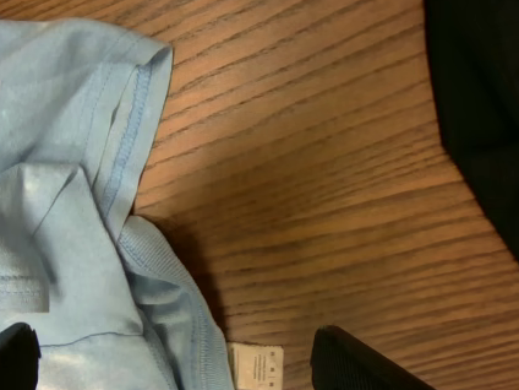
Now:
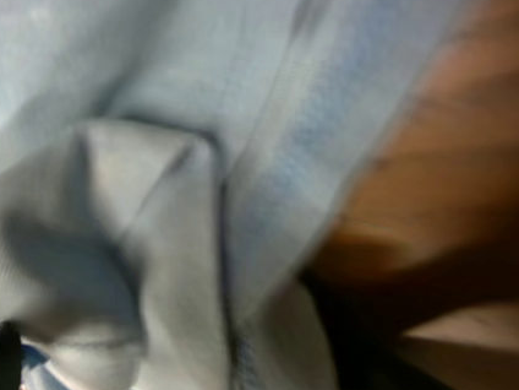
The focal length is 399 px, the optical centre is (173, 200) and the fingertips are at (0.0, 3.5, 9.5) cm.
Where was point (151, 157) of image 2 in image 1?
[59, 175]
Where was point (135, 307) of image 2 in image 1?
[47, 264]
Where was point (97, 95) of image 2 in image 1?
[22, 152]
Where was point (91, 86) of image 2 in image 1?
[21, 147]
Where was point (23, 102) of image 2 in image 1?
out of view
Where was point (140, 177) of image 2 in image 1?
[53, 185]
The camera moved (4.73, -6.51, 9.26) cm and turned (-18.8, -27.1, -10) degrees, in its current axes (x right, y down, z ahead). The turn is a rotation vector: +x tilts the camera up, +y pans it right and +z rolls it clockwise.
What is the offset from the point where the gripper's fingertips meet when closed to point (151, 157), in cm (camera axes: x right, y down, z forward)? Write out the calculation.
Same point in image 1: (59, 175)
Lens distortion: small
Corrected for the turn = (59, 175) rotated by (18.8, 27.1, 10) degrees = (270, 32)
Shift in y = 32 − 157 = -125 px
Pixels from centre = 32 − 200 = -168 px
Depth = (focal length × move down − pixels from centre × move ahead) ÷ shift = (399 × (-6.51) − (-168) × 9.26) ÷ (-125) = (-2597.49 − (-1555.68)) ÷ (-125) = -1041.81 ÷ (-125) = 8.3 cm
Right of the camera = (x − centre x) × depth ÷ focal length = (151 − 173) × 8.3 ÷ 399 = -0.5 cm
Down from the camera = (y − centre y) × depth ÷ focal length = (157 − 200) × 8.3 ÷ 399 = -0.9 cm
From the fingertips = (right, down, depth) − fingertips = (-0.5, -0.9, 8.3) − (0.0, 3.5, 9.5) = (-0.5, -4.4, -1.2) cm
Would the fingertips close on that exact spot? no
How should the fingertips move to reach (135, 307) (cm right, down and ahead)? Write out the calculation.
Same point in image 1: (47, 264)
Lens distortion: small
Corrected for the turn = (47, 264) rotated by (18.8, 27.1, 10) degrees = (244, 124)
Shift in y = 124 − 307 = -183 px
Pixels from centre = 124 − 200 = -76 px
Depth = (focal length × move down − pixels from centre × move ahead) ÷ shift = (399 × (-6.51) − (-76) × 9.26) ÷ (-183) = (-2597.49 − (-703.76)) ÷ (-183) = -1893.73 ÷ (-183) = 10.3 cm
Right of the camera = (x − centre x) × depth ÷ focal length = (135 − 173) × 10.3 ÷ 399 = -1.0 cm
Down from the camera = (y − centre y) × depth ÷ focal length = (307 − 200) × 10.3 ÷ 399 = 2.8 cm
From the fingertips = (right, down, depth) − fingertips = (-1.0, 2.8, 10.3) − (0.0, 3.5, 9.5) = (-1.0, -0.7, 0.8) cm
Would the fingertips close on that exact spot? maybe
